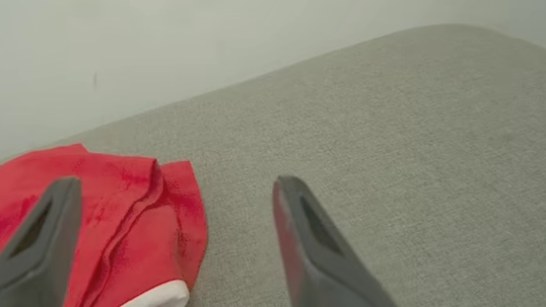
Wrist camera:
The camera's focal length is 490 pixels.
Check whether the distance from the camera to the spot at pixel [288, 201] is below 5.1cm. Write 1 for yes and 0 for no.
0
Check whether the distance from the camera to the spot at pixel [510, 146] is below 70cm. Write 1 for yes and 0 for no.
1
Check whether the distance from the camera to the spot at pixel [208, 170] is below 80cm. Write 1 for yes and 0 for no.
1
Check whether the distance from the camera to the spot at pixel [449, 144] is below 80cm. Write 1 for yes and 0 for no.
1
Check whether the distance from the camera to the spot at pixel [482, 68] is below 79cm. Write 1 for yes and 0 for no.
1
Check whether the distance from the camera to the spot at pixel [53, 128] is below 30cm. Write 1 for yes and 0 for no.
0
